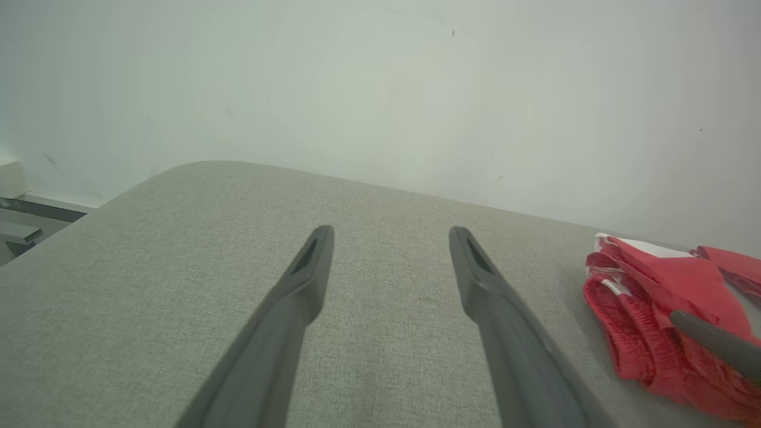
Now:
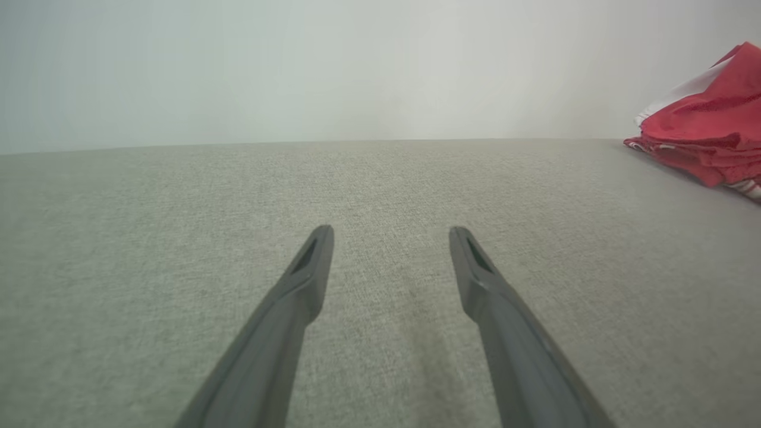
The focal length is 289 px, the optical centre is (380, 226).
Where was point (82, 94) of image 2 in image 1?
[311, 138]
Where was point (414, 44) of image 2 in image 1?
[524, 142]
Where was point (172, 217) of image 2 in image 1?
[382, 223]
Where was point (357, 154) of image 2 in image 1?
[468, 213]
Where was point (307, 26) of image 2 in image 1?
[452, 122]
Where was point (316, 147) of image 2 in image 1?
[444, 203]
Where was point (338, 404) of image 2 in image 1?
[449, 305]
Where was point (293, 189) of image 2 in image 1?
[433, 224]
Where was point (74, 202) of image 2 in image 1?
[338, 205]
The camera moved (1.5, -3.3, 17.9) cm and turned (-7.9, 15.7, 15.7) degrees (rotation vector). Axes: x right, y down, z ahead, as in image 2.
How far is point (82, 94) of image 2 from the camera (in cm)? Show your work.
Same point in image 1: (311, 138)
Lens distortion: too large to triangulate
Estimated depth ≈ 33.6 cm
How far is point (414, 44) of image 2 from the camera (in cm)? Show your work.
Same point in image 1: (524, 142)
Lens distortion: small
With the camera's turn undone = (524, 142) rotated by (7.9, -15.7, -15.7) degrees = (409, 81)
Parallax in y = 81 − 44 = 37 px
Pixels from centre = 81 − 226 = -145 px
Depth = (focal length × move down − pixels from centre × move ahead) / parallax = (289 × (-3.3) − (-145) × 17.9) / 37 = (-953.7 − (-2595.5)) / 37 = 1641.8 / 37 = 44.4 cm
